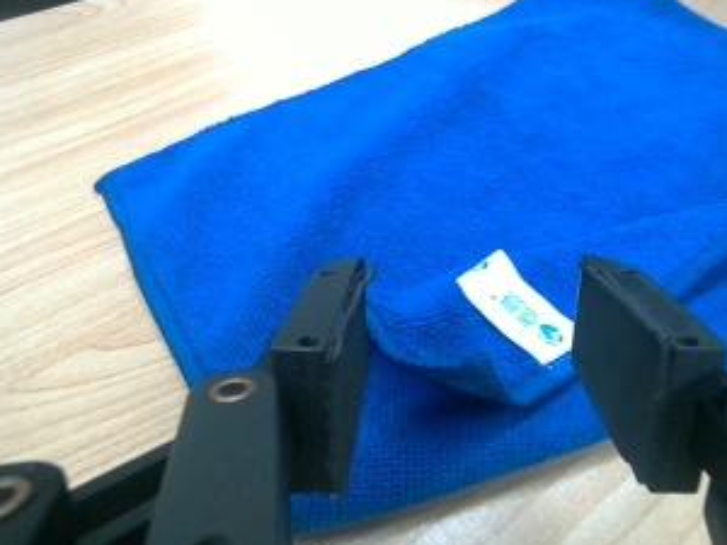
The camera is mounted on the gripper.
### Is the blue cloth at [582, 134] less than 5.4 in away from where the picture was taken? (yes/no)
no

### From the camera, how far is the surface at [522, 509]?
5.0 in

### What distance separates the blue cloth at [582, 134] from the surface at [660, 526]?
5.9 in

### Is the white label at [514, 308] nearer the camera than the surface at [437, 173] is? (yes/no)
yes

### Camera-to-surface at [619, 216] range?
7.1 in

### What's the camera depth reading for the surface at [102, 299]?
7.1 in

### How far away from the viewer does the surface at [359, 37] sit?
10.7 in

### Which is closer to the camera if you compare the surface at [8, 238] and the surface at [660, 526]?
the surface at [660, 526]

